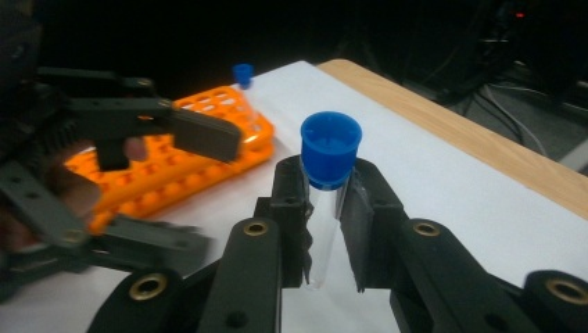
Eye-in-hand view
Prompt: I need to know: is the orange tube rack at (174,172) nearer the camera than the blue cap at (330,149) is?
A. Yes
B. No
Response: B.

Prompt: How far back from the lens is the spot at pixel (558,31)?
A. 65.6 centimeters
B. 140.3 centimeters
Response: B.

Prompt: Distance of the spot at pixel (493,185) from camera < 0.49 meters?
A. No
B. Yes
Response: B.

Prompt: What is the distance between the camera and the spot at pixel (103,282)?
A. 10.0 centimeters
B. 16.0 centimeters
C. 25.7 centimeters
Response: C.

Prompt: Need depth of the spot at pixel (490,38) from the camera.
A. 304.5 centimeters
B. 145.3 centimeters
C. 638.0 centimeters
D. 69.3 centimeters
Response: B.

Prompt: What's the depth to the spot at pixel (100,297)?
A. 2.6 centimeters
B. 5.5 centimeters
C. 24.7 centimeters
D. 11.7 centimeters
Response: C.

